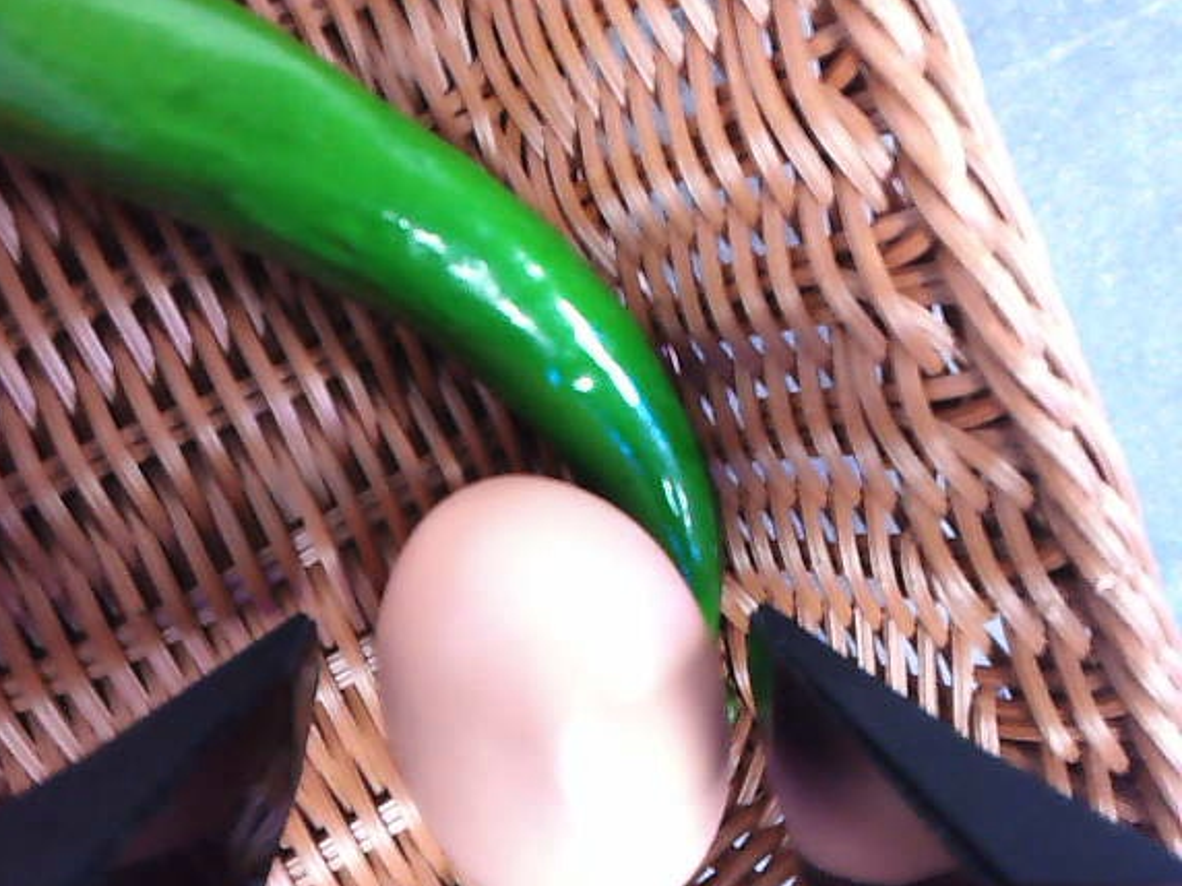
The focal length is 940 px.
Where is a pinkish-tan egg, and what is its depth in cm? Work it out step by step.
Location: (552, 690)
Edges: (381, 689), (720, 689)
Apparent size = 720 - 381 = 339 px
Real size: about 4.2 cm
Distance = focal length * real size / apparent size = 940 * 4.2 / 339 = 11.6 cm
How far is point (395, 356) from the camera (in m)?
0.140
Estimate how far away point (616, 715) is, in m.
0.110
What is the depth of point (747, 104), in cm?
11.4
